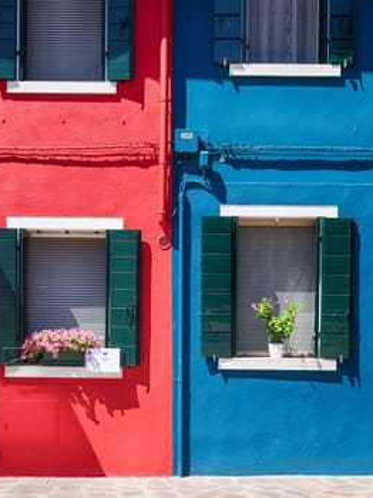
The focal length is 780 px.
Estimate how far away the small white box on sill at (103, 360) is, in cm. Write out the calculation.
Edges: (85, 360), (121, 360)
Real span ~ 36.2 cm
Span in pixels = 121 - 85 = 36 px
Depth = focal length * real span / span in pixels = 780 * 36.2 / 36 = 784.3 cm
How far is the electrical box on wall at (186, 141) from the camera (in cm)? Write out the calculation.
Edges: (173, 141), (199, 141)
Real span ~ 27.0 cm
Span in pixels = 199 - 173 = 26 px
Depth = focal length * real span / span in pixels = 780 * 27.0 / 26 = 810.0 cm
